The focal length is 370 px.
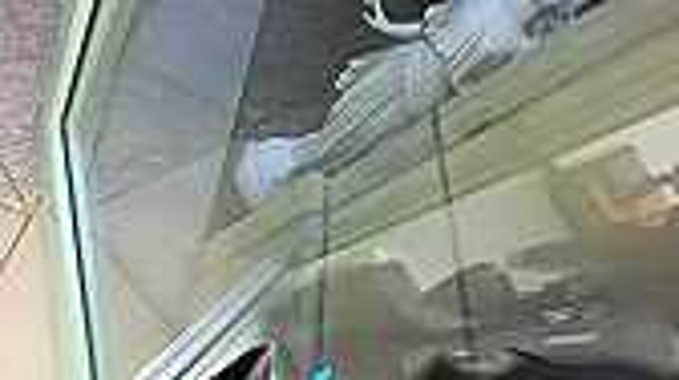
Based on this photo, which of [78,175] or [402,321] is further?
[78,175]

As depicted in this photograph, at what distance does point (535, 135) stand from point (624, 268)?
8.5cm

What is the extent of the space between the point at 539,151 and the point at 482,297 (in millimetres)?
88

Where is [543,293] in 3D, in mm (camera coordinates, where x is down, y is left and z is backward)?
(51, -101, -180)

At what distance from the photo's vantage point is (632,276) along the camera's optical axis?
0.156m

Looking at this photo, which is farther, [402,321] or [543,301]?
[402,321]

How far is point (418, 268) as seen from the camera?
9.56 inches

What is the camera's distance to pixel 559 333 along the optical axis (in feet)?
0.560

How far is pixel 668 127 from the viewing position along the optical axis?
159 mm

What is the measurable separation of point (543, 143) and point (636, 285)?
0.278 feet

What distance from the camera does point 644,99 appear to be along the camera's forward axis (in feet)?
0.568

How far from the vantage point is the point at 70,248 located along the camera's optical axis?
3.340 feet

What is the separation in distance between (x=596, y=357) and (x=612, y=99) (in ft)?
0.413

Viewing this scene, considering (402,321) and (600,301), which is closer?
(600,301)

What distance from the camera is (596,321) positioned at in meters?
0.161

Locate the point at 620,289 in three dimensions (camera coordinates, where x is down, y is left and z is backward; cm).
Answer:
(4.3, -12.3, -15.9)

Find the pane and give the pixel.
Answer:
[151,192]

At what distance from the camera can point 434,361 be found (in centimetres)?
21.5
